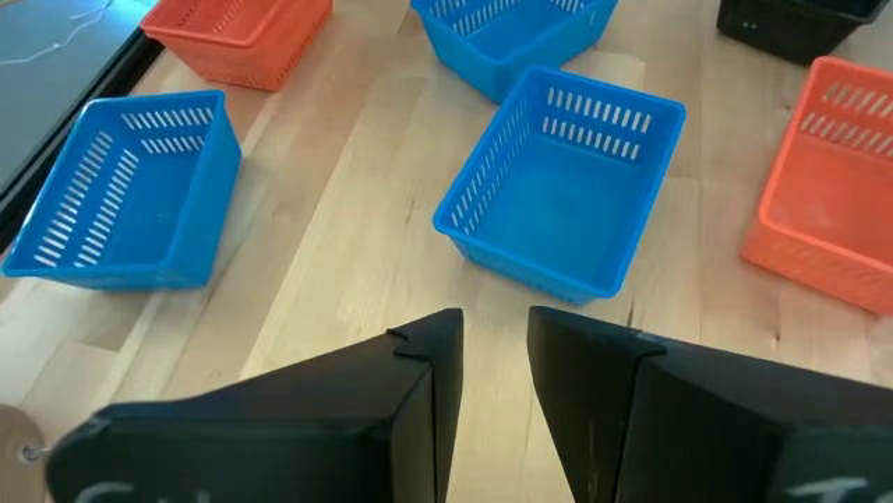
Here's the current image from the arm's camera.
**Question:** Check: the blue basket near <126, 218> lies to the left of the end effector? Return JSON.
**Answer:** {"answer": true}

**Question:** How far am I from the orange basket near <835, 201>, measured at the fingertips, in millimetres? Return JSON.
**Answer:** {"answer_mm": 355}

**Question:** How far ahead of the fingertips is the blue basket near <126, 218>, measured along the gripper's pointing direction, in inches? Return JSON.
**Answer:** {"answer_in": 10.1}

